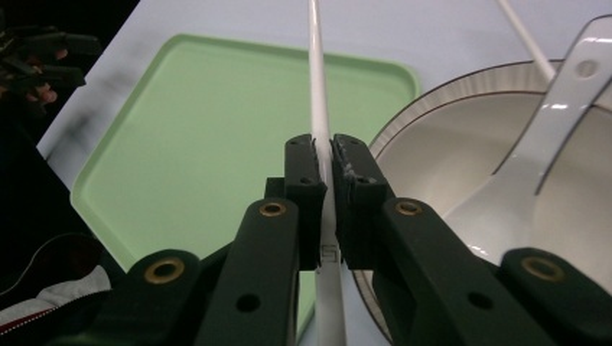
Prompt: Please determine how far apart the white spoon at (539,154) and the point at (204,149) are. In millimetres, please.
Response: 283 mm

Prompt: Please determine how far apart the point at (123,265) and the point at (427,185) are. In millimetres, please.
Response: 290 mm

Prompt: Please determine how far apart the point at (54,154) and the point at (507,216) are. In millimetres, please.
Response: 619 mm

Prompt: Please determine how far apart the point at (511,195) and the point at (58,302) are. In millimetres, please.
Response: 445 mm

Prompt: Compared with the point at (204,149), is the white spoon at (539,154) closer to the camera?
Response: yes

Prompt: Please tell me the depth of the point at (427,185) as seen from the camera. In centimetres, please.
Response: 16.5 cm

